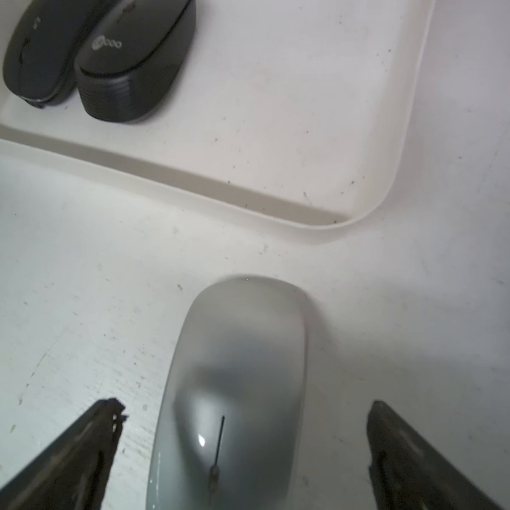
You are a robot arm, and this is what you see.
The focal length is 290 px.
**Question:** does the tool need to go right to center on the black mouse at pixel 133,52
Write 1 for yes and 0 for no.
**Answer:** 0

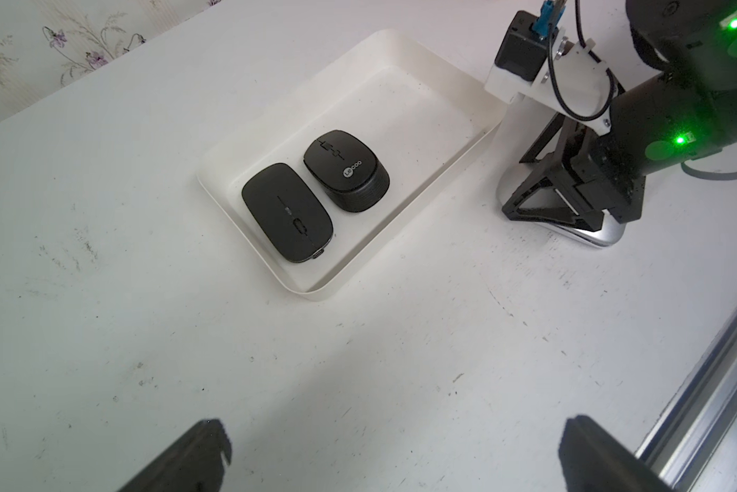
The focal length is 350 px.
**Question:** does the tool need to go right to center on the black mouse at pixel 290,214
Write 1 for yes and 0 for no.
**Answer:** 0

